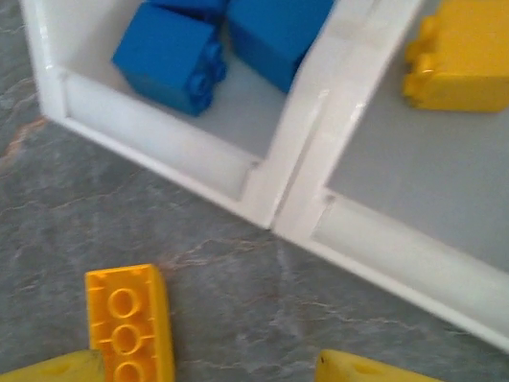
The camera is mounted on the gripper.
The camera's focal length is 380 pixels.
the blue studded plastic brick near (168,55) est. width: 49mm
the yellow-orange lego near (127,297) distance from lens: 171mm
